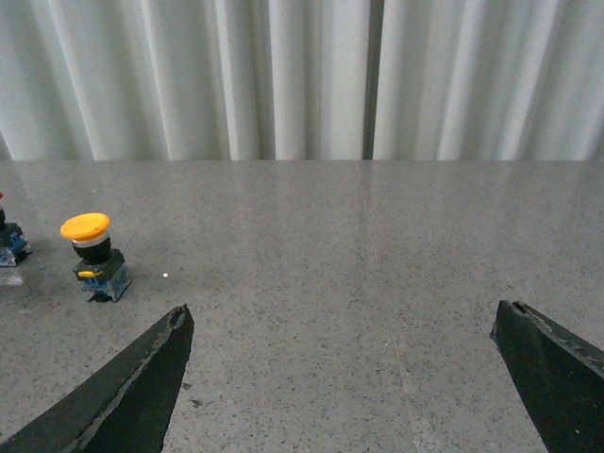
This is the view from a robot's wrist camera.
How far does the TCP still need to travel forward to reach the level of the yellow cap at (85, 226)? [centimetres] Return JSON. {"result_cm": 19.6}
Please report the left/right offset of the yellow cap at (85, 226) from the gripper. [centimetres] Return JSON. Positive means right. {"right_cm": -19.1}
